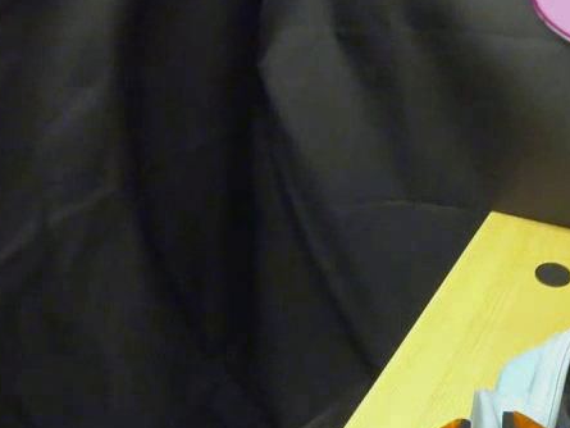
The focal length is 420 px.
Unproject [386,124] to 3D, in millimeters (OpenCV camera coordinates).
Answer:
(158, -167, 652)

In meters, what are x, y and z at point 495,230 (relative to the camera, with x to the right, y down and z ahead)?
(0.325, 0.027, 0.576)

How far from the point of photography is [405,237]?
74.3 cm

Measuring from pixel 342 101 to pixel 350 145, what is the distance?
0.09m

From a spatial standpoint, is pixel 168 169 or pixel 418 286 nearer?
pixel 168 169

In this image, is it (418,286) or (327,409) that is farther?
(327,409)

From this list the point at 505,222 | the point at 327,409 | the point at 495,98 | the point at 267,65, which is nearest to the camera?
the point at 495,98

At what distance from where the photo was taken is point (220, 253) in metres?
0.75

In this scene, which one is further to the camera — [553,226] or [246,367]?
[246,367]

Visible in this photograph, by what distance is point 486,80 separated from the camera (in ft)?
1.62

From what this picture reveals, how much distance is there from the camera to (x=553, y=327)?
0.38m

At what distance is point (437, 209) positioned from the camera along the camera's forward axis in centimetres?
66.8

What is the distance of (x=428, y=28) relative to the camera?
511 mm

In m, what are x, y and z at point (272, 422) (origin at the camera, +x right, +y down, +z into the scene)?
(-0.083, 0.542, 0.886)

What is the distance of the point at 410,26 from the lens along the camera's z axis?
1.734 feet

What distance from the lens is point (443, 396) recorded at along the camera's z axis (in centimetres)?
35.6

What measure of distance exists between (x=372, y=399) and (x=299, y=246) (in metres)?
0.49

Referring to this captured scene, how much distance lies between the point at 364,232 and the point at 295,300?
0.23 meters

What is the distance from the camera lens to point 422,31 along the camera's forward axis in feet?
1.71

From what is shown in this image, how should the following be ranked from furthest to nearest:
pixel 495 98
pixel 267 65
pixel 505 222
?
pixel 267 65, pixel 505 222, pixel 495 98

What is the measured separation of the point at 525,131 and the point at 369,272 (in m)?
0.47

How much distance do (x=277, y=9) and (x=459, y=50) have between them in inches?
13.04

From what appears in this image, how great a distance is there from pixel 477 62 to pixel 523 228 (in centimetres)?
30.6
